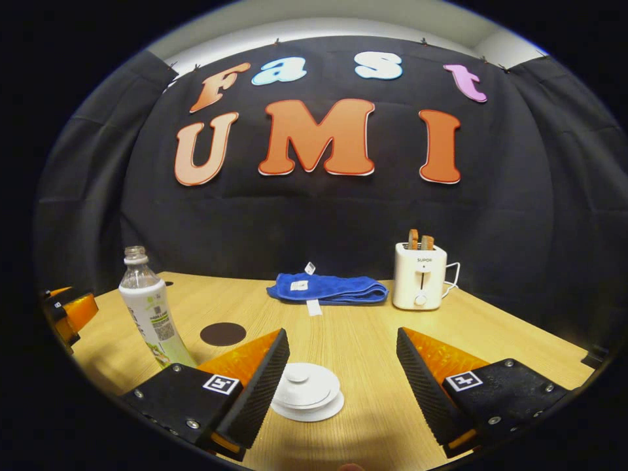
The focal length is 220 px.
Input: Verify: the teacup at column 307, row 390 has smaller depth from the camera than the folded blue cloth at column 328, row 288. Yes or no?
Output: yes
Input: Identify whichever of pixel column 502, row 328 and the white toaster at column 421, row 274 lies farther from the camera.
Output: the white toaster at column 421, row 274
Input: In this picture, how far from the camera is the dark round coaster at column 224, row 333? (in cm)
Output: about 34.2 cm
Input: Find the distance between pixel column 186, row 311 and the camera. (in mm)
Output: about 415 mm
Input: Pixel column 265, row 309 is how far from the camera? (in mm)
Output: about 493 mm
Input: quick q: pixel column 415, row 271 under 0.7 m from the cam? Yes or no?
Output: yes
